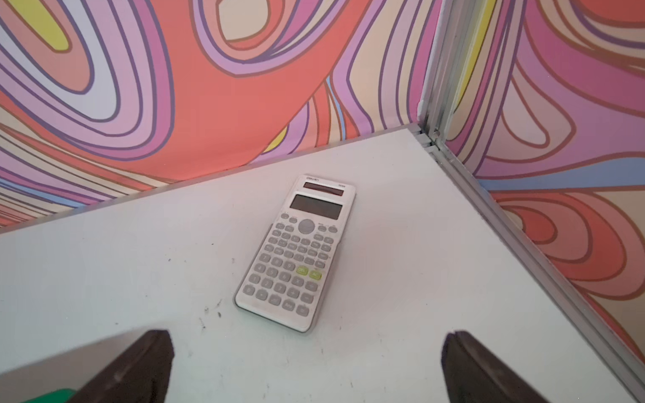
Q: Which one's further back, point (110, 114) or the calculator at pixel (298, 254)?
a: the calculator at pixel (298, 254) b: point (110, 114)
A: b
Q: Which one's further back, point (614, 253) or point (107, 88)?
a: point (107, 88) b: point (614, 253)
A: a
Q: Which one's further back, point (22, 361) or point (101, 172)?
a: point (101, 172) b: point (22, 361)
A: a
